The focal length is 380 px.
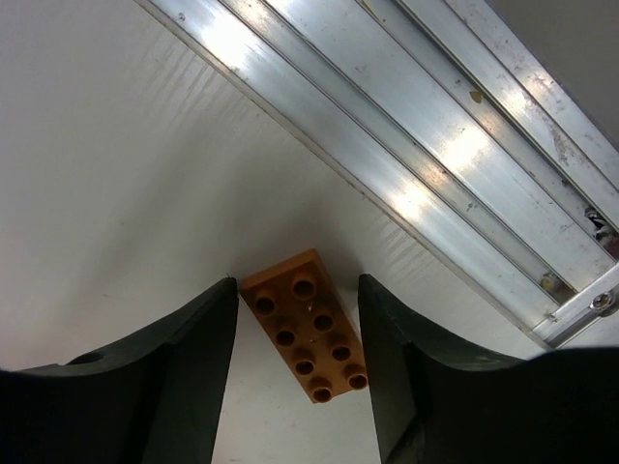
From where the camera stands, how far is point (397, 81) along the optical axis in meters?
0.139

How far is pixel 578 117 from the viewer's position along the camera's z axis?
5.70 inches

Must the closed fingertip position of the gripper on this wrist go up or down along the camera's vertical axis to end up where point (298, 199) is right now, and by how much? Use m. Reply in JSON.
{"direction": "up", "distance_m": 0.032}

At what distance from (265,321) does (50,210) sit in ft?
0.294

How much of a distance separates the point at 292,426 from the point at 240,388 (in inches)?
1.32

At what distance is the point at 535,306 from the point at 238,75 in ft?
0.530

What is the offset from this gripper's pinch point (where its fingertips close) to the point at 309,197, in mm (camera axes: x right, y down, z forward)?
(4, -33, -11)

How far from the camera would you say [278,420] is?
7.09 inches

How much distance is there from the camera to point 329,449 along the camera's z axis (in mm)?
188

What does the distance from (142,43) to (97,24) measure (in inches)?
0.56

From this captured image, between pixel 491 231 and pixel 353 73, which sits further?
pixel 491 231

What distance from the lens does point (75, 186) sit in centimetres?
13.6

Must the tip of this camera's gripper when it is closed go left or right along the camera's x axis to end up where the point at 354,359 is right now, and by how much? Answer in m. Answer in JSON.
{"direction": "right", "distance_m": 0.022}

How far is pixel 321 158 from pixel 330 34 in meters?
0.043

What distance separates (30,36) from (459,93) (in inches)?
5.72

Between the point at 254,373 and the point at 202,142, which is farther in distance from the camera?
the point at 254,373

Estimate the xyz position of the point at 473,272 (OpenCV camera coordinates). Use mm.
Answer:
(70, 16, 163)

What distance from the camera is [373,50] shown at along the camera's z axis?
5.32 inches

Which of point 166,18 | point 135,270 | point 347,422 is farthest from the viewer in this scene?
point 347,422

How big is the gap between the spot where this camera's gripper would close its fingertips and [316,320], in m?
0.016

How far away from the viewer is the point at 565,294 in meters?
0.174

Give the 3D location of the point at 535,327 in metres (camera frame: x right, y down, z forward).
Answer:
(0.105, 0.043, 0.177)

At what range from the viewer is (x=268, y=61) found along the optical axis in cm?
13.3

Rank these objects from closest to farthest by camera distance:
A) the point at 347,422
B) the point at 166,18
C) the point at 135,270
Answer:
the point at 166,18 → the point at 135,270 → the point at 347,422

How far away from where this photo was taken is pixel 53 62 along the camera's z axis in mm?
121

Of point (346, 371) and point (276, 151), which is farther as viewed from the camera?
point (346, 371)

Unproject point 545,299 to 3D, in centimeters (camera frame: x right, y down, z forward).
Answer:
(10.7, 3.0, 17.4)
